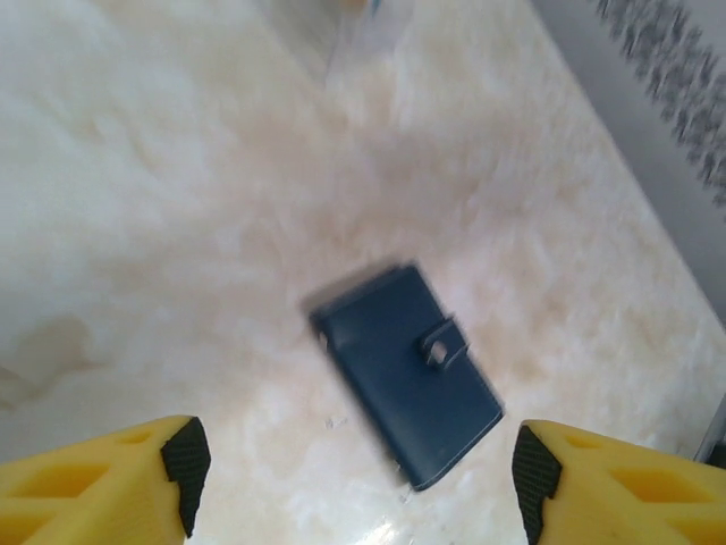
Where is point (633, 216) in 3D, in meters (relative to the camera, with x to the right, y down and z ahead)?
(0.304, -0.066, 0.483)

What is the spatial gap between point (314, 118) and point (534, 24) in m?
0.39

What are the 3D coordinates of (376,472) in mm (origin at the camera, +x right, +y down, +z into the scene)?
(10, 100, 226)

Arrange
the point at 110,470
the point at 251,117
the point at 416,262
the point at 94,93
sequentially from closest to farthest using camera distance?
the point at 110,470
the point at 94,93
the point at 251,117
the point at 416,262

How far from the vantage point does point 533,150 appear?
0.42 m

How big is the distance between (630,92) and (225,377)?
59.1cm

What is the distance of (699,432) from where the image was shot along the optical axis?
0.40 m

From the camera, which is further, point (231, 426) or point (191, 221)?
point (191, 221)

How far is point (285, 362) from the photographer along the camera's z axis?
0.22 meters

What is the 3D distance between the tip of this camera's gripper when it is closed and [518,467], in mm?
33

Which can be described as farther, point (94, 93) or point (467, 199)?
point (467, 199)

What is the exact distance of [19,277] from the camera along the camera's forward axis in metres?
0.18

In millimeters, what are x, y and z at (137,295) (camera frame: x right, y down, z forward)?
(-97, 9, 197)

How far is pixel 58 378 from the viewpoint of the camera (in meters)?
0.17

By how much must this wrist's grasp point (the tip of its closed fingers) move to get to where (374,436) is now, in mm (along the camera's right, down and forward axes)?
(9, 49, 139)

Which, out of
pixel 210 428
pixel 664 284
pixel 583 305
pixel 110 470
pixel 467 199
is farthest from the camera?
pixel 664 284

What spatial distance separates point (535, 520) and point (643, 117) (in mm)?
608

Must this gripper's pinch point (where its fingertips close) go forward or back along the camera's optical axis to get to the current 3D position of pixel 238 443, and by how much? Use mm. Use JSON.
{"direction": "forward", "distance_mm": 104}

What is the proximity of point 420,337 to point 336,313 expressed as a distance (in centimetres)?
5.1

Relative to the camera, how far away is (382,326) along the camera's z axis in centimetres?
24.1

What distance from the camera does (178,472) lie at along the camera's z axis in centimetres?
8.2

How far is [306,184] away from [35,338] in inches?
6.17

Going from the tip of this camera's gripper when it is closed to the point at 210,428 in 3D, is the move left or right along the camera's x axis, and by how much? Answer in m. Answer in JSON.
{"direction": "left", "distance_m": 0.064}

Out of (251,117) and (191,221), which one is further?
(251,117)

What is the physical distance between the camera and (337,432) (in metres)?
0.22

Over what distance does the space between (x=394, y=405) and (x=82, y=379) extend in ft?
0.46

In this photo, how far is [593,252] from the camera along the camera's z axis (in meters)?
0.41
